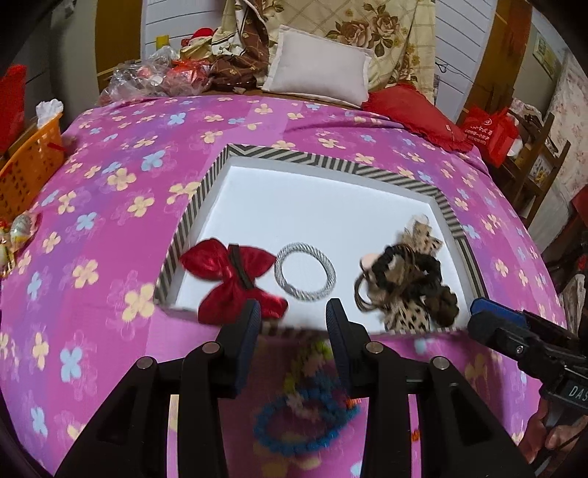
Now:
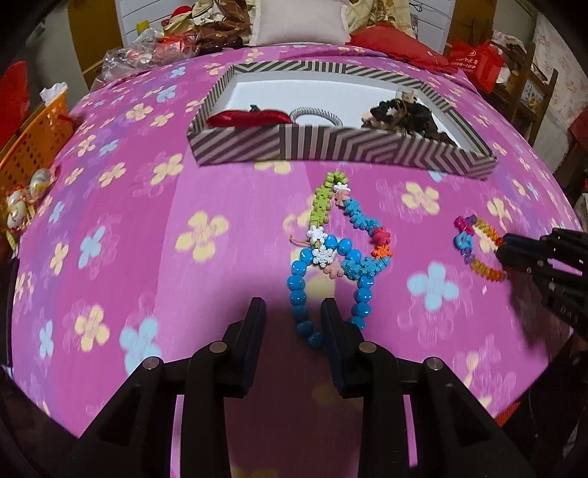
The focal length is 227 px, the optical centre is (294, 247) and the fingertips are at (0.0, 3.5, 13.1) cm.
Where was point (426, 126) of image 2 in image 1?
[431, 287]
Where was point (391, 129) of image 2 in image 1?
[388, 303]
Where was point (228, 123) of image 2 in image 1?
[203, 274]
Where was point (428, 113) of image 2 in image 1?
[437, 269]
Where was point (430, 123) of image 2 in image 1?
[436, 280]
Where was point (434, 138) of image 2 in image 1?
[432, 307]
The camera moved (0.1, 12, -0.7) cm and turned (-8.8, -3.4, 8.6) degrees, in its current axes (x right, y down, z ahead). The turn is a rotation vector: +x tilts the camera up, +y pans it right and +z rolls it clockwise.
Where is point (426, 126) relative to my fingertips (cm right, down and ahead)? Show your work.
In image 1: (431, 287)
Lens distortion: too large to triangulate
Estimated depth ≈ 17.8 cm
Right of the camera ≈ 13.6 cm
Down from the camera ≈ -12.4 cm
Offset = (right, down, depth) - fingertips = (13.6, -12.4, 17.8) - (0.0, 3.5, 13.1) = (13.6, -15.9, 4.7) cm
Would closing now pinch that exact spot? no
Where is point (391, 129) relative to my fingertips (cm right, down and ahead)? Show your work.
In image 1: (388, 303)
Lens distortion: too large to triangulate
Estimated depth ≈ 18.3 cm
Right of the camera ≈ 9.4 cm
Down from the camera ≈ -11.4 cm
Offset = (right, down, depth) - fingertips = (9.4, -11.4, 18.3) - (0.0, 3.5, 13.1) = (9.4, -14.9, 5.2) cm
Would closing now pinch that exact spot? no
